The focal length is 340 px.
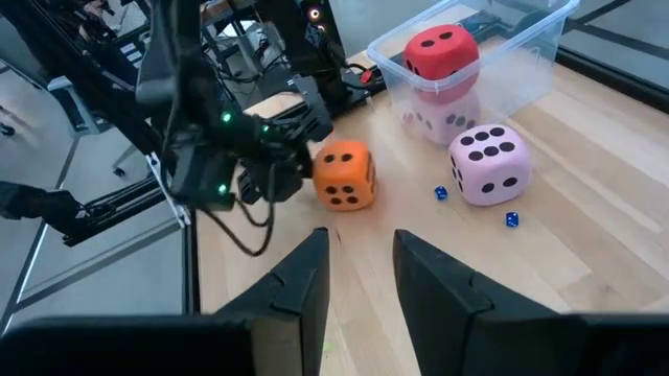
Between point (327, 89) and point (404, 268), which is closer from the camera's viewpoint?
point (404, 268)

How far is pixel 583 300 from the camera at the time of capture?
13.82 inches

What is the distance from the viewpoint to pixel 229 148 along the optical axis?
0.386 meters

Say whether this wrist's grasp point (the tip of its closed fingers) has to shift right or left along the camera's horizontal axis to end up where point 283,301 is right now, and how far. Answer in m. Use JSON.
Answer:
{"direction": "left", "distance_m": 0.019}

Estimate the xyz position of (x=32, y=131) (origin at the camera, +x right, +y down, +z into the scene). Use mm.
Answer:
(-3346, -610, 3757)

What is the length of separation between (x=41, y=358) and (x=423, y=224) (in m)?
0.468

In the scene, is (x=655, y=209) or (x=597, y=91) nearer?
(x=655, y=209)

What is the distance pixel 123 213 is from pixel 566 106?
2.752ft

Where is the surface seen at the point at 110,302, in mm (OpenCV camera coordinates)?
(-1081, 568, 1637)

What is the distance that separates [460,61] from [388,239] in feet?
0.846

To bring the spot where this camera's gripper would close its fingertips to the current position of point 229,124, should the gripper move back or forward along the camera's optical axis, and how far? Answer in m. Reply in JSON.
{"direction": "forward", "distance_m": 0.268}

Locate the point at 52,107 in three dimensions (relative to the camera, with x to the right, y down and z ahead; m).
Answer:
(-3.360, -0.945, 4.038)

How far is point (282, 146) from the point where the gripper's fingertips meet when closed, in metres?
0.345

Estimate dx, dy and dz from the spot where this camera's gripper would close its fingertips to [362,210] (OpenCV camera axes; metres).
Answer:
(0.035, 0.019, 0.414)

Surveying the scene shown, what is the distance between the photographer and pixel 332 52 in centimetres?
62.7

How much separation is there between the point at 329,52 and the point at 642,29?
2106 millimetres

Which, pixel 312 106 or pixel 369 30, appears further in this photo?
pixel 369 30

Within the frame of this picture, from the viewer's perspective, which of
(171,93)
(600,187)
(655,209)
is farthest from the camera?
(600,187)

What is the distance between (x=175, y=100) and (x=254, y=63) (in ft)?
7.783

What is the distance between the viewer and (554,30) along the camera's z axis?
0.465 m

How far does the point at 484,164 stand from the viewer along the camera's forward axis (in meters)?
0.410

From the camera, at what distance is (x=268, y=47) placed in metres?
2.644

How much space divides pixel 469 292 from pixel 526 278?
0.382m

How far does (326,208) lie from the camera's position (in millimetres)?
551

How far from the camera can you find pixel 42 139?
137.47 inches

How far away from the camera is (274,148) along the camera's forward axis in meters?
0.432

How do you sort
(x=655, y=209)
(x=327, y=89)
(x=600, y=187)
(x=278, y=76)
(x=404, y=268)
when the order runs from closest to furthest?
(x=404, y=268) < (x=655, y=209) < (x=600, y=187) < (x=327, y=89) < (x=278, y=76)
